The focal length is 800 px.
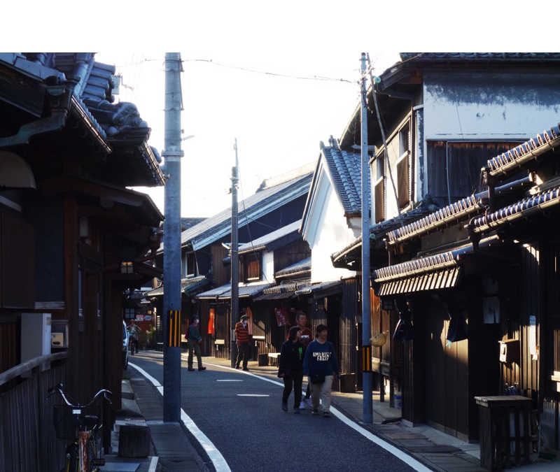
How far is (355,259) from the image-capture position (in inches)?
811

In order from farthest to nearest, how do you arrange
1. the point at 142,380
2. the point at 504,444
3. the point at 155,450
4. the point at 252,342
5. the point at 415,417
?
the point at 252,342, the point at 142,380, the point at 415,417, the point at 155,450, the point at 504,444

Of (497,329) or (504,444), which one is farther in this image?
(497,329)

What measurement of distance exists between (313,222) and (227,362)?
940cm

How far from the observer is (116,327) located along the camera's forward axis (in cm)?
1814

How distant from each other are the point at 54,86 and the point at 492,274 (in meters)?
7.28

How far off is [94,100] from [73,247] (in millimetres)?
1862

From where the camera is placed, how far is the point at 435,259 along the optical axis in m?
12.2

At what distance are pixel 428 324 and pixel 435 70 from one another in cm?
548

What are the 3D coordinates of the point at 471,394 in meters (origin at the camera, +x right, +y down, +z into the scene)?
(3.02, 2.50, 12.60)

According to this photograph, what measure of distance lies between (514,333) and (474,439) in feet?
7.04

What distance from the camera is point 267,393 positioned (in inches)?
826

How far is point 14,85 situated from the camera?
249 inches

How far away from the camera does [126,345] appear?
29.2 meters

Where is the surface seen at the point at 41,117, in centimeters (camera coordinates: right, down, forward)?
(-204, -102, 685)

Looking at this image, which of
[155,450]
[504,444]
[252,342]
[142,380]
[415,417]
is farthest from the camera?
[252,342]

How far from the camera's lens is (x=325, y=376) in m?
16.5

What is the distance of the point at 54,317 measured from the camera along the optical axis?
31.4ft

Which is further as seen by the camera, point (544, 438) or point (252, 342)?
point (252, 342)

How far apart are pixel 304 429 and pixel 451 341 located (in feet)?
10.8

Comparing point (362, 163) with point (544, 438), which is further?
point (362, 163)

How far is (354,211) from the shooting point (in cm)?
2464

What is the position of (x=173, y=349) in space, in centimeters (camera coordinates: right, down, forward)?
(-210, 226, 1580)
